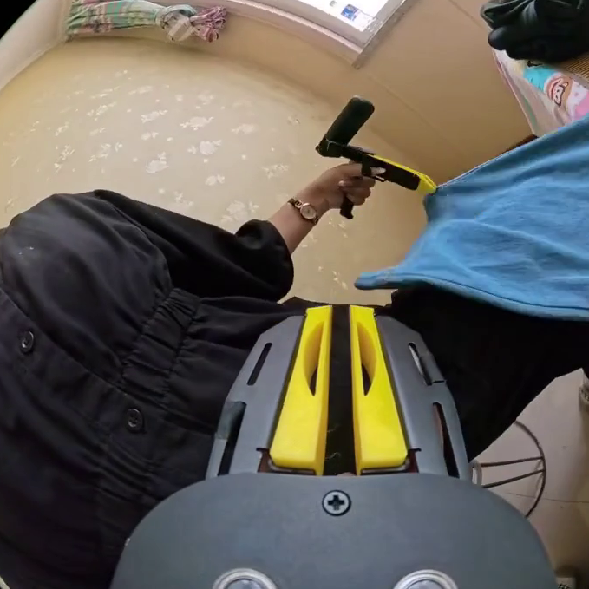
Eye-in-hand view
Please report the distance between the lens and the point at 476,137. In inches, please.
36.7 in
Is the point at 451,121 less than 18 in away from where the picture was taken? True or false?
False
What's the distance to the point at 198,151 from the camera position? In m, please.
0.790 m
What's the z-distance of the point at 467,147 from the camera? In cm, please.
101.3 cm
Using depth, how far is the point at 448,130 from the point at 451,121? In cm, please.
5.9 cm
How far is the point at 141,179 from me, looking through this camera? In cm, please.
68.5 cm
